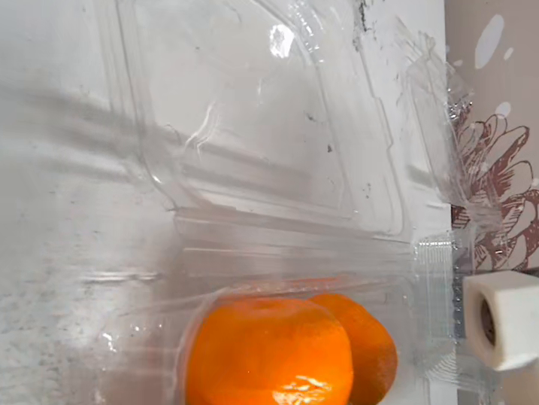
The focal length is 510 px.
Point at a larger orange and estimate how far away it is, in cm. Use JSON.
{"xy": [269, 365], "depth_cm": 16.7}
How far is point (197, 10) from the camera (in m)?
0.22
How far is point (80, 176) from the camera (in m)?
0.17
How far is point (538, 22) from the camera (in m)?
0.63
